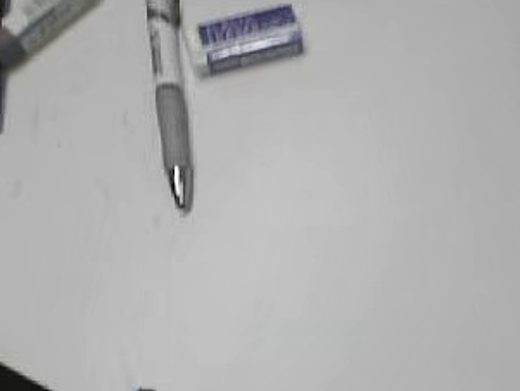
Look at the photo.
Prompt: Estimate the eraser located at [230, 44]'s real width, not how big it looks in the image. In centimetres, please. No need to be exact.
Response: 2

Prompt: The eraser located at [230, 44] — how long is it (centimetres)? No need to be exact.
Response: 5

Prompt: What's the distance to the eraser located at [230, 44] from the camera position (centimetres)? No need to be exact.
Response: 36

